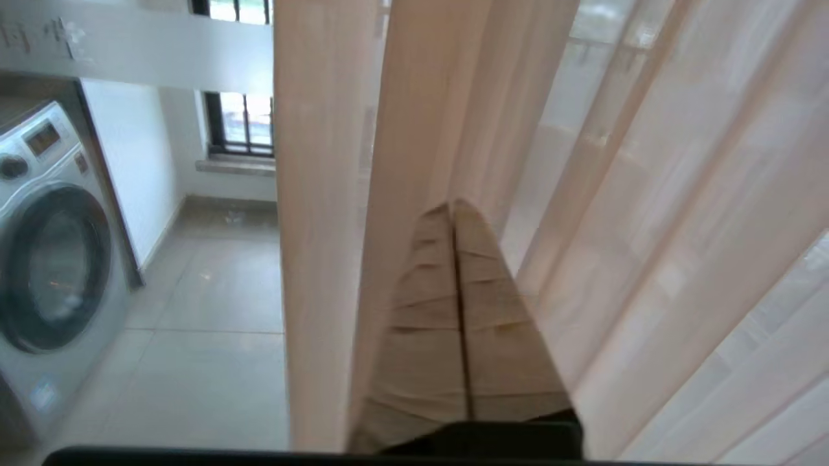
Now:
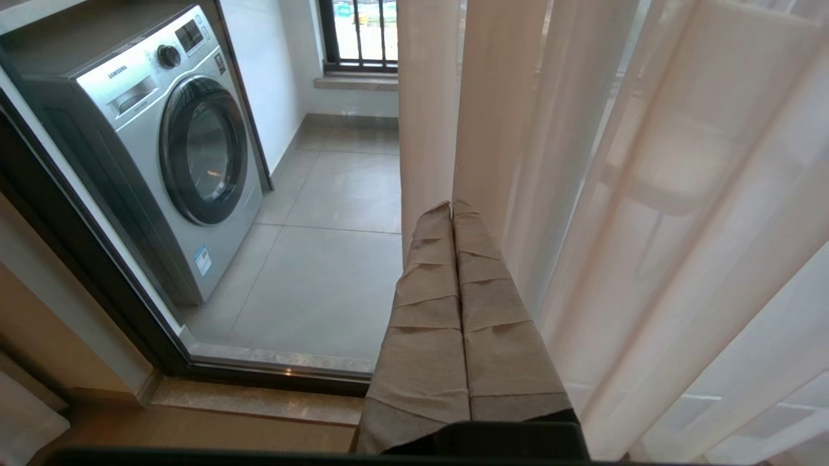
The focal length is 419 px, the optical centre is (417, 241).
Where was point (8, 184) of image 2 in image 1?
out of view
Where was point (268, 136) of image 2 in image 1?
[138, 223]
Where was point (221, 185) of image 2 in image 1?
[72, 299]
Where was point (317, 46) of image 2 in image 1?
[200, 129]
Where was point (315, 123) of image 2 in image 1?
[196, 207]
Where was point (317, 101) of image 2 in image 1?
[198, 183]
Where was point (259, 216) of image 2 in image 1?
[123, 318]
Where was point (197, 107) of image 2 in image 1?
[47, 217]
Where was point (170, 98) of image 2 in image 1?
[12, 211]
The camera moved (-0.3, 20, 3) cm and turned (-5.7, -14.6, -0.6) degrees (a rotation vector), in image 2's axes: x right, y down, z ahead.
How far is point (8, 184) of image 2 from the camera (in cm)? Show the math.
Same point in image 1: out of view, so can't triangulate
Depth ~ 73.1 cm
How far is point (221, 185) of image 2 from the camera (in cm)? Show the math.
Same point in image 1: (72, 299)
Lens distortion: small
With the camera's turn undone = (72, 299) rotated by (5.7, 14.6, 0.6) degrees = (224, 249)
Shift in y = 249 - 185 = 64 px
Pixels from centre = 249 - 241 = 8 px
Depth = (focal length * move down - pixels from centre * move ahead) / shift = (419 * 20 - 8 * 3) / 64 = (8380 - 24) / 64 = 8356 / 64 = 130.6 cm
